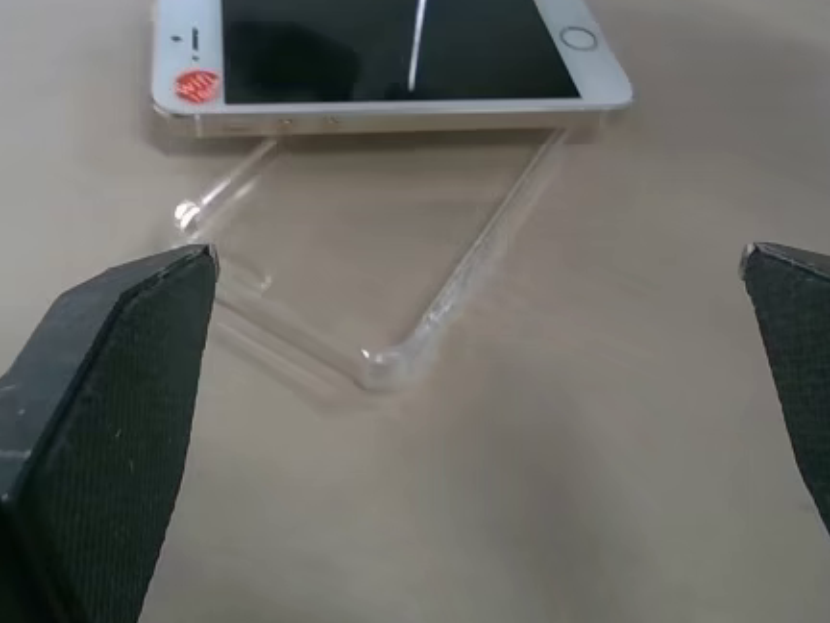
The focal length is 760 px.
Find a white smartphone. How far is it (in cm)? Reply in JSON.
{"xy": [258, 54], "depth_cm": 18.1}
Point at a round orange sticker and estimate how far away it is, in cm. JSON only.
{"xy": [195, 83], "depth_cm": 17.1}
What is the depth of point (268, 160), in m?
0.174
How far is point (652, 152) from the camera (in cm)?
19.1
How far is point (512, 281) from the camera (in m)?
0.157
